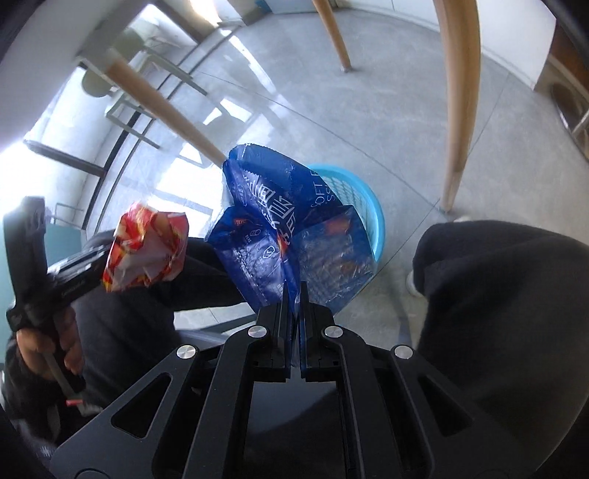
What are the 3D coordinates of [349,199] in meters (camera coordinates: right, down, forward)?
(0.128, -0.077, 0.509)

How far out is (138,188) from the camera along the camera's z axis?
119.1cm

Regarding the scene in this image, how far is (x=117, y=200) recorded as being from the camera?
52.71 inches

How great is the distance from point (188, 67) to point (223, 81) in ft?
2.099

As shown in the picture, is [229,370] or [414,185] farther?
[414,185]

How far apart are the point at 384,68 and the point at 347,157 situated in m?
0.442

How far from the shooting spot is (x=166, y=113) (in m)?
0.381

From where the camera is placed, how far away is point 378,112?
25.44 inches

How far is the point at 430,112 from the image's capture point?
0.568 m

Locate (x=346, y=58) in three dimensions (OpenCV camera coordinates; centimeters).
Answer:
(20.0, -65.8, 64.8)

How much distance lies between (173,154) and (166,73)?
1.172 meters

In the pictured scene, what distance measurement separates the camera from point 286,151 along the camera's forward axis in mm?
766

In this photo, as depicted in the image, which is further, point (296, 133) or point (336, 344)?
point (296, 133)

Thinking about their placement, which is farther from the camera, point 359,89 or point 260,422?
point 359,89

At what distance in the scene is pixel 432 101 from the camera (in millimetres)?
567

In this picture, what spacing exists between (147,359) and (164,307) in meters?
0.104

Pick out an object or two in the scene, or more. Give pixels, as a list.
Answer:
- blue plastic tissue bag (279, 220)

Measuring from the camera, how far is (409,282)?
50.8 cm
